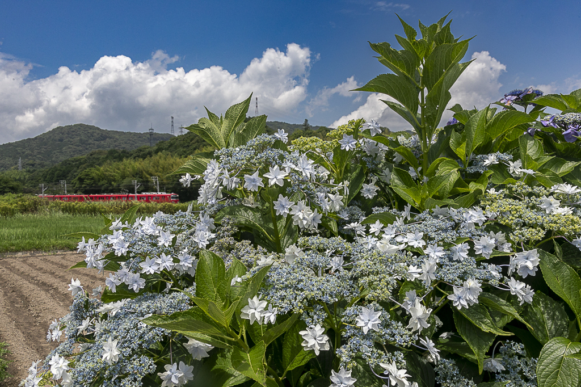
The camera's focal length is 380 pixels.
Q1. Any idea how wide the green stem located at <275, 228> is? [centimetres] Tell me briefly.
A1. 0.7 centimetres

